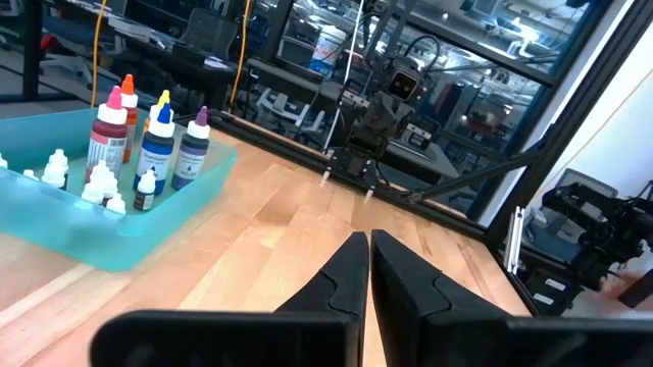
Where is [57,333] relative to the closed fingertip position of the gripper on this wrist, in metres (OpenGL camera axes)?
(-0.199, -0.083, -0.117)

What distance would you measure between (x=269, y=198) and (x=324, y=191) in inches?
6.22

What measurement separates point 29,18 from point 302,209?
3017 millimetres

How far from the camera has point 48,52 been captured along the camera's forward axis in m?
3.138

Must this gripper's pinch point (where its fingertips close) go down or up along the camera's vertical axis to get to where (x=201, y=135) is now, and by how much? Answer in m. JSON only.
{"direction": "up", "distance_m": 0.087}

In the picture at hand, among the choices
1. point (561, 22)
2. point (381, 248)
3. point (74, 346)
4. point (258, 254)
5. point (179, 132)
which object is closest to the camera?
point (381, 248)

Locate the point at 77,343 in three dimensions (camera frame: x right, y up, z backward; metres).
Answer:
(-0.174, -0.108, -0.226)

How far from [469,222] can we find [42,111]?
9.516ft

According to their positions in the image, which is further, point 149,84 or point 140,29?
point 149,84

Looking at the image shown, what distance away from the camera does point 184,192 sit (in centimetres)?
34.7

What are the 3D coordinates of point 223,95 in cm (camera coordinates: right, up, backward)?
(-66.1, 57.3, -206.6)

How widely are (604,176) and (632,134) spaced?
1.346 ft

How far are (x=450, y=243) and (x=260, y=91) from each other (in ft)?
2.687

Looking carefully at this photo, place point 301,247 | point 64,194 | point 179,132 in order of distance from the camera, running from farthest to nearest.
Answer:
point 179,132, point 301,247, point 64,194

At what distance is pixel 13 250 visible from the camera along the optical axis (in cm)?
27.2

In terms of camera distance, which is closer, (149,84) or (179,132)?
(179,132)

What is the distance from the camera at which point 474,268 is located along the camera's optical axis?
0.619 m

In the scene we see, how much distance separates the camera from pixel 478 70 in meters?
3.382

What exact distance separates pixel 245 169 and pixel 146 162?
0.231 m

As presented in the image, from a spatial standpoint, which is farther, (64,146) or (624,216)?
(624,216)

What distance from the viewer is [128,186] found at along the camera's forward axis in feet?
1.375

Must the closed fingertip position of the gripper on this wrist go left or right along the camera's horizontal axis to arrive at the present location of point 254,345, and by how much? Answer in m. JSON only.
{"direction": "left", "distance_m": 0.018}

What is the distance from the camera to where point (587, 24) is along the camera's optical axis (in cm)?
291.6

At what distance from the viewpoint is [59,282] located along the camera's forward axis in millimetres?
261

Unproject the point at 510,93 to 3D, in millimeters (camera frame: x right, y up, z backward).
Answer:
(1872, 965, -3385)

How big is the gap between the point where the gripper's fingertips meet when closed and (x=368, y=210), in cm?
57.0

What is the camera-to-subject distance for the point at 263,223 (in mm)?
469
